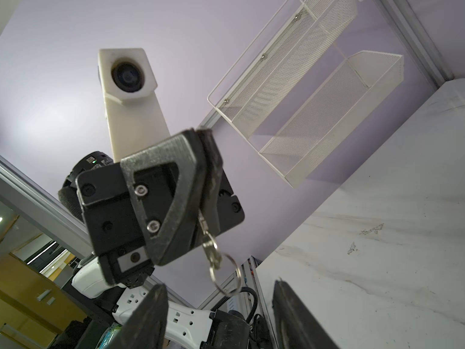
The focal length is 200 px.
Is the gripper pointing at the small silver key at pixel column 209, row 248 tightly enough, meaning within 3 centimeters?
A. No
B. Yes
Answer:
B. Yes
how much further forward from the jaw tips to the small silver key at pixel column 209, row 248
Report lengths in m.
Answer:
0.008 meters.
